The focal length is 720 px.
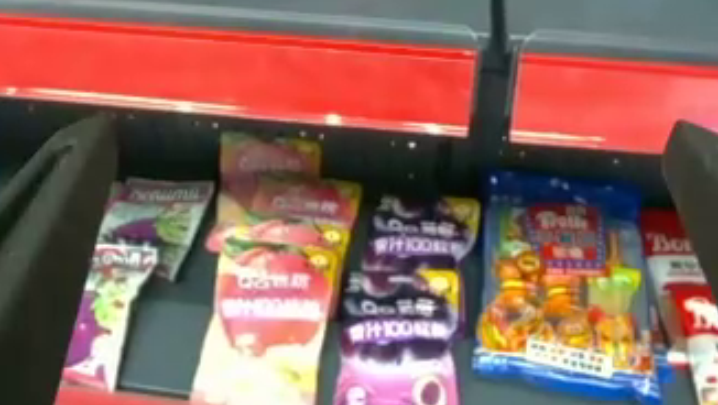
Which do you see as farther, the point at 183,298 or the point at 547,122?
the point at 183,298

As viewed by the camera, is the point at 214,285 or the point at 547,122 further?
the point at 214,285

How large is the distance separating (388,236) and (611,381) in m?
0.24

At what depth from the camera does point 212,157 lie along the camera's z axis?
0.81m

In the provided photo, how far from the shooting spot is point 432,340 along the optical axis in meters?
0.68

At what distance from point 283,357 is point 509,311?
0.21 metres

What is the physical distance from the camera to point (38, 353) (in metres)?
0.10

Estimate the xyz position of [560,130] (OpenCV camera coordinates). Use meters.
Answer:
(0.093, -0.033, 0.338)

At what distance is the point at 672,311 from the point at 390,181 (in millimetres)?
304

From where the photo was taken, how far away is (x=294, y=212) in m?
0.74

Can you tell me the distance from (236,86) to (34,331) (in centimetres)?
26.2

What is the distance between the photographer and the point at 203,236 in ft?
2.48

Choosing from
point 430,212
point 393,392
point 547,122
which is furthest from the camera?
point 430,212

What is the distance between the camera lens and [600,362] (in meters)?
0.65

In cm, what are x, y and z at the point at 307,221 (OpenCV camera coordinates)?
(-5.3, 1.9, 73.2)

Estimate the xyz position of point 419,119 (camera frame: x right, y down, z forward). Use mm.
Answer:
(28, -39, 340)

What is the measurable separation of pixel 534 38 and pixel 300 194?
453mm

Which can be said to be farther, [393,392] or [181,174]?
[181,174]

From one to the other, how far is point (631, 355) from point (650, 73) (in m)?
0.40

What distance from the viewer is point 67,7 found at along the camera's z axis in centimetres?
34.8

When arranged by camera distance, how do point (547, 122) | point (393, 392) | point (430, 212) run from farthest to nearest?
point (430, 212) > point (393, 392) > point (547, 122)

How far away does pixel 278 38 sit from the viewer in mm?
337

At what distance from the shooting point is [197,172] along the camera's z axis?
80.6cm
